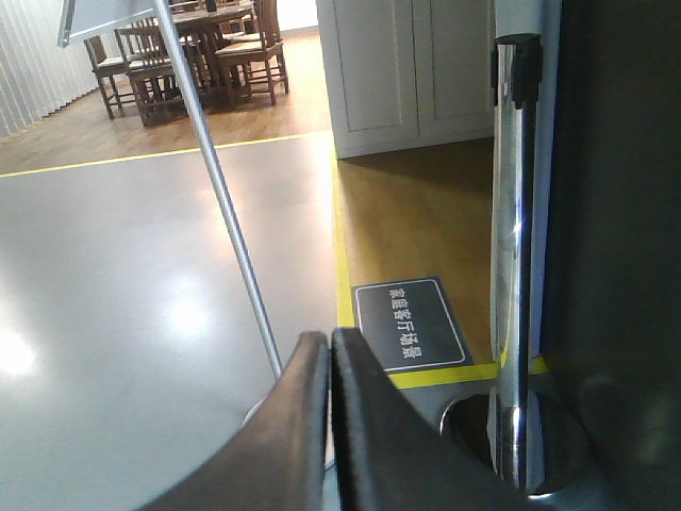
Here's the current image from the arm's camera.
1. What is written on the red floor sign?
The floor sign is dark grey rather than red, and it reads 家庭客厅场景.
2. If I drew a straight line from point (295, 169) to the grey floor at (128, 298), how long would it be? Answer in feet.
4.1
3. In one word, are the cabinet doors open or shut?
Shut
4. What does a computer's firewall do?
Filters network traffic
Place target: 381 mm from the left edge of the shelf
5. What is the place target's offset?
The place target is 381 mm from the left edge of the shelf.
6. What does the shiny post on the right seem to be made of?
Polished metal
